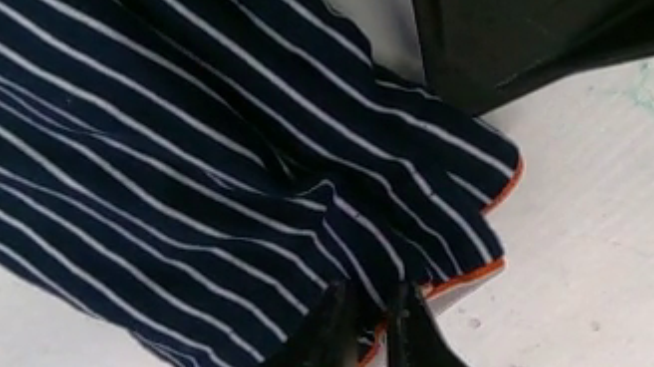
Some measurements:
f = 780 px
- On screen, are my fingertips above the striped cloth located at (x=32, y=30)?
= no
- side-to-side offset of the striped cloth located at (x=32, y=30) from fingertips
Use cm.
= 6.0 left
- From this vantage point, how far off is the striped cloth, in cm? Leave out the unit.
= 13.7
